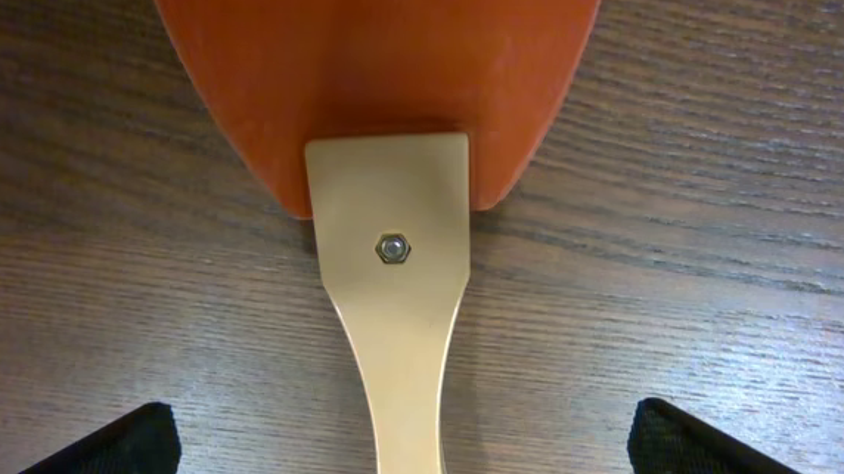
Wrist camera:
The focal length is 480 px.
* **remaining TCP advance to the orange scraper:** 1.3 in
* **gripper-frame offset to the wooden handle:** left 0.1 in / up 1.7 in / forward 1.0 in
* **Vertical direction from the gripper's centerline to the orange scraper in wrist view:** up
